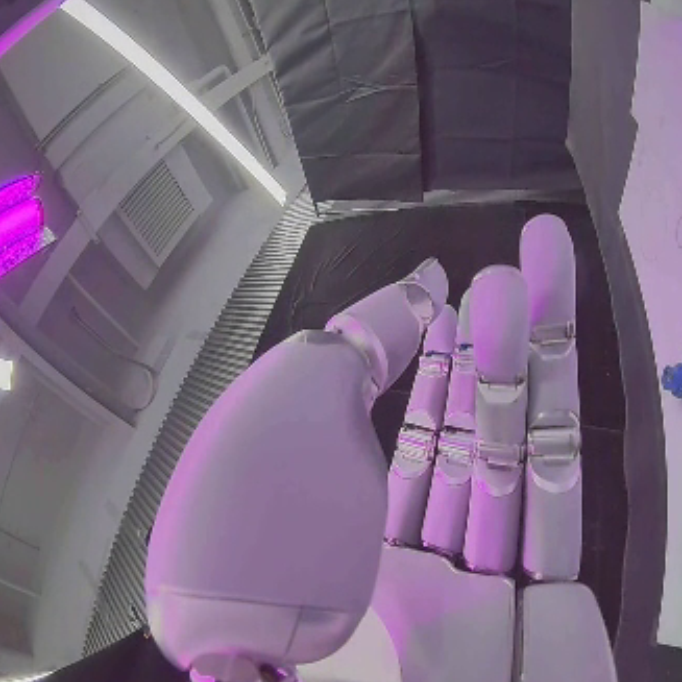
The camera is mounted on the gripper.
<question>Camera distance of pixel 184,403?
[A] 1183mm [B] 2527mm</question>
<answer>[A] 1183mm</answer>
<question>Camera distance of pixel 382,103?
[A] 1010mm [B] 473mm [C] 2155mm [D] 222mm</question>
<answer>[A] 1010mm</answer>
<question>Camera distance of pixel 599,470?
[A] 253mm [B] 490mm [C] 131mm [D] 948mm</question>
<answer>[B] 490mm</answer>
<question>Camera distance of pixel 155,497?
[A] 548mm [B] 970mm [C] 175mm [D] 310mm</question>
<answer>[B] 970mm</answer>
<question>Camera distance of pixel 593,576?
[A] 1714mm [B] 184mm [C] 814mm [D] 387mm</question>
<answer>[D] 387mm</answer>
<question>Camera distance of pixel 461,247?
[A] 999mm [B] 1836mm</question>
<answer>[A] 999mm</answer>
